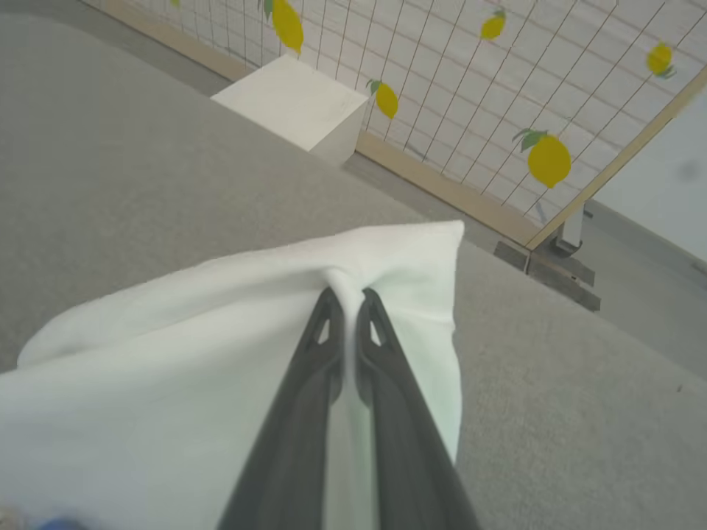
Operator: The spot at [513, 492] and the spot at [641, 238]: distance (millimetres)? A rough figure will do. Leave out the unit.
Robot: 928
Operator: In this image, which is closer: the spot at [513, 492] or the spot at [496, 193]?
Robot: spot at [513, 492]
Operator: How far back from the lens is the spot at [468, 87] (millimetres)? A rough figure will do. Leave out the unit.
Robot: 660
